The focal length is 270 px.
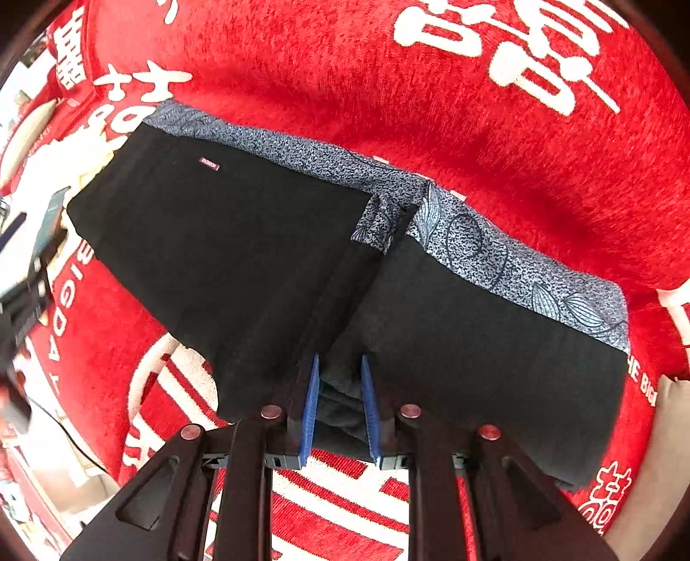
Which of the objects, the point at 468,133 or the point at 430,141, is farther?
the point at 430,141

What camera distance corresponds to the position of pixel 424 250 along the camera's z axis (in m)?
0.14

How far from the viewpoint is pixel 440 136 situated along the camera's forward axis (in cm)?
19.2

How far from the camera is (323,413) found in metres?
0.12

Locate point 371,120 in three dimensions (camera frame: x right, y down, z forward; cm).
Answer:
(3.1, -16.9, 21.7)

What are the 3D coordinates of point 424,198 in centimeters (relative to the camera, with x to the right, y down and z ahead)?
(5.2, -5.8, 14.7)

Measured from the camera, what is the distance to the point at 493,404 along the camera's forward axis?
0.11 m

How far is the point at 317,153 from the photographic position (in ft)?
0.60

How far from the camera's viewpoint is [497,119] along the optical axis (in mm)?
140

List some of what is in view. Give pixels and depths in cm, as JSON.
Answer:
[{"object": "red blanket", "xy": [475, 121], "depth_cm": 15.6}, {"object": "grey patterned waistband", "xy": [496, 255], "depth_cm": 13.8}, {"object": "black pants", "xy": [242, 255], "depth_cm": 17.5}]

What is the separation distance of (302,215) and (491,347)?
0.15m

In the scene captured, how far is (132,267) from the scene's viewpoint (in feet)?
0.56

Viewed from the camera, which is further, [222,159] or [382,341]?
[222,159]

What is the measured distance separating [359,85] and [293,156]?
0.09m

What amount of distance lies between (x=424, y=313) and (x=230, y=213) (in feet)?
0.52

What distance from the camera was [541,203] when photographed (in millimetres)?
179

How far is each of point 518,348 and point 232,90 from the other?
390 millimetres
